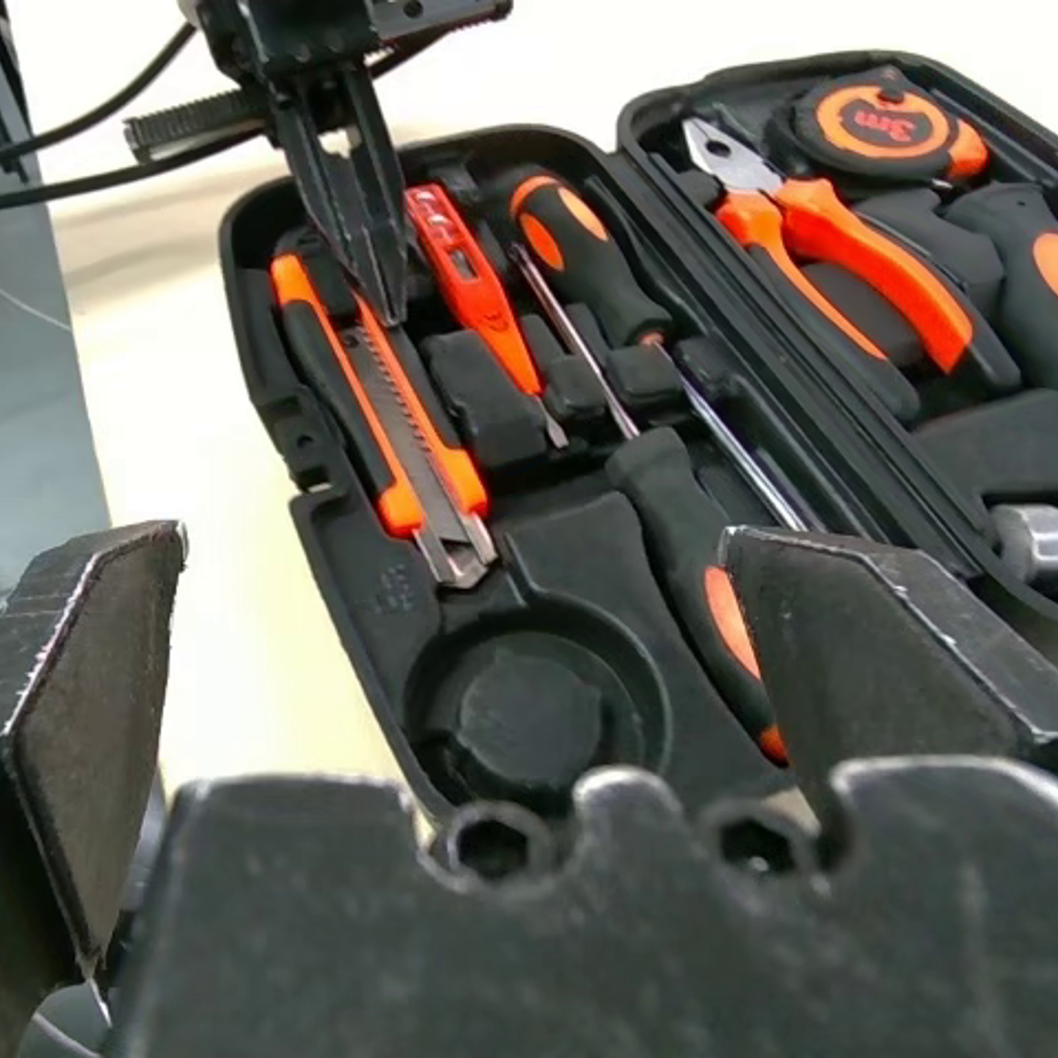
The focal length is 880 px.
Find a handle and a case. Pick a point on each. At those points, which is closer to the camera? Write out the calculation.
Handle: pixel (567, 236), depth ≈ 28.2 cm
Case: pixel (532, 677), depth ≈ 20.2 cm
Depths: 20.2 < 28.2
Answer: case
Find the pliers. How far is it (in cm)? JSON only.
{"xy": [776, 214], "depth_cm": 27.7}
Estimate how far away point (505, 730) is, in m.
0.195
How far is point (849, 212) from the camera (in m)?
0.273
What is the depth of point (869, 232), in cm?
26.7
